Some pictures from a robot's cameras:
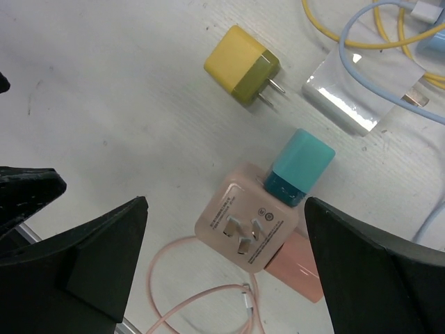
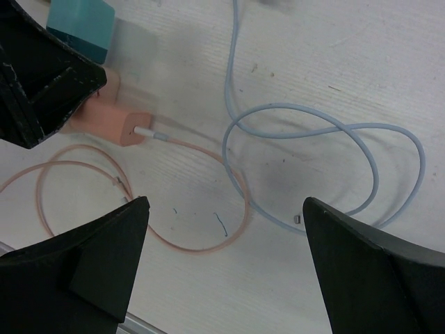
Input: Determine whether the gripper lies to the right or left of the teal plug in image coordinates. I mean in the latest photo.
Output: right
